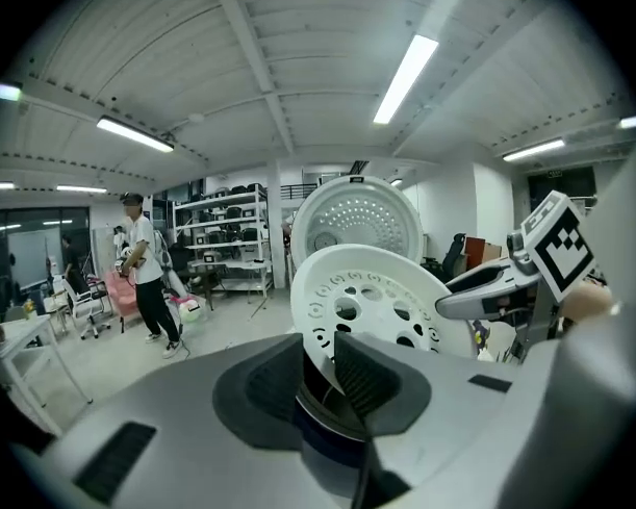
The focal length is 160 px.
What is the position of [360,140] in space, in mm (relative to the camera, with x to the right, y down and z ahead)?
(807, -2168, 2554)

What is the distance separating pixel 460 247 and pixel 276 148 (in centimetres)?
372.0

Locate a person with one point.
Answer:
[145, 268]

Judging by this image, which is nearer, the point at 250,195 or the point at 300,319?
the point at 300,319

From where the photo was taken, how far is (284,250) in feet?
10.023

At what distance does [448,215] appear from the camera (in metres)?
2.772

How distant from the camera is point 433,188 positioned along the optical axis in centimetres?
310.7

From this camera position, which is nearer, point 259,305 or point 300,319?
point 300,319

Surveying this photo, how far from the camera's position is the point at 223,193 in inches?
102.35

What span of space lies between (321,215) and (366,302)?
0.640ft

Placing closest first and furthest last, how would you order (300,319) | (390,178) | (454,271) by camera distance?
(300,319) → (454,271) → (390,178)

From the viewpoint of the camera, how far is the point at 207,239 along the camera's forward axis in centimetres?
269.6

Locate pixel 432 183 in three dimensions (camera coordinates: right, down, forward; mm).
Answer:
(2737, -1707, 3118)

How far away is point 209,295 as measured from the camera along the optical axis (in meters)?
2.174

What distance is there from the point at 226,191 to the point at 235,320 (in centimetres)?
229.0

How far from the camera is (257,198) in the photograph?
2448 mm

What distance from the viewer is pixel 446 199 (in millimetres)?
2772

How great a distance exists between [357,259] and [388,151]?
141.32 inches
